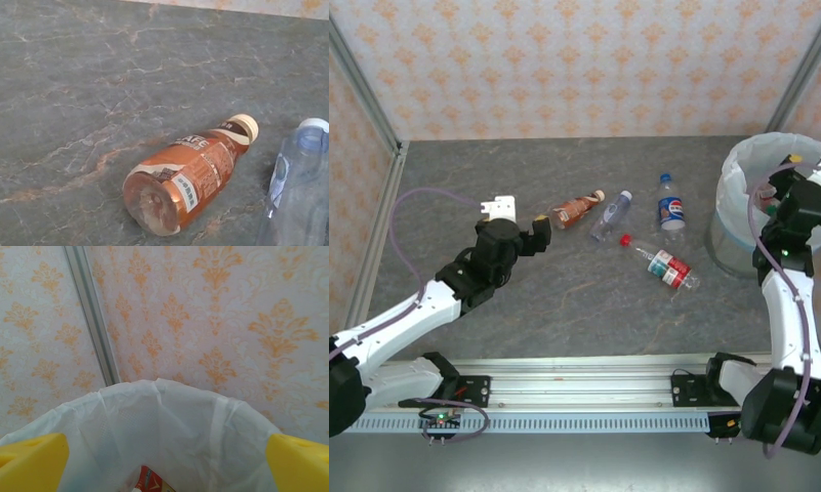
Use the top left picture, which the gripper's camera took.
- The brown coffee bottle at [190, 182]: how wide? [millimeters] Answer in JSON.
- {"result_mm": 55}
